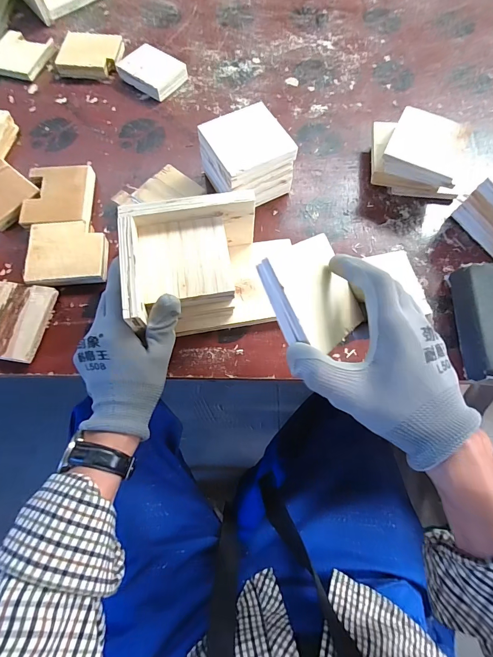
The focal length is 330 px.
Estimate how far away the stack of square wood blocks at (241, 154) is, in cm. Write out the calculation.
Endpoints: (231, 112), (268, 202)
Physical size ≈ 12.7 cm
Size in pixels = √((268 − 231)² + (202 − 112)²) = 97 px
Distance = focal length × physical size ÷ size in pixels = 330 × 12.7 ÷ 97 = 43.2 cm
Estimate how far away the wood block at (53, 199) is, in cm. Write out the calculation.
Endpoints: (22, 203), (93, 202)
Physical size ≈ 9.5 cm
Size in pixels = √((93 − 22)² + (203 − 202)²) = 71 px
Distance = focal length × physical size ÷ size in pixels = 330 × 9.5 ÷ 71 = 44.2 cm
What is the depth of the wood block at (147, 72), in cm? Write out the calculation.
Endpoints: (124, 57), (180, 87)
Physical size ≈ 10.1 cm
Size in pixels = √((180 − 124)² + (87 − 57)²) = 64 px
Distance = focal length × physical size ÷ size in pixels = 330 × 10.1 ÷ 64 = 52.1 cm
